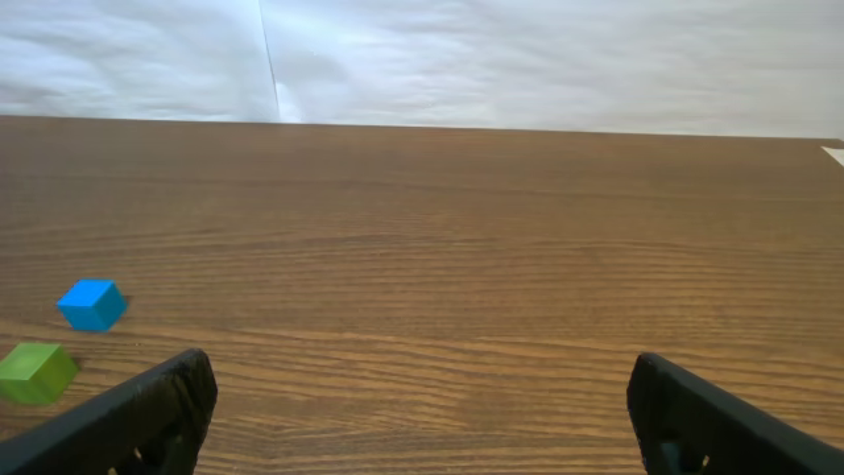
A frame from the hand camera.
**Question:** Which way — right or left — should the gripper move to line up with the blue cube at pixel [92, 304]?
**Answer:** left

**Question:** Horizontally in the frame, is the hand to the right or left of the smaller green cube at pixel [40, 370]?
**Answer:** right

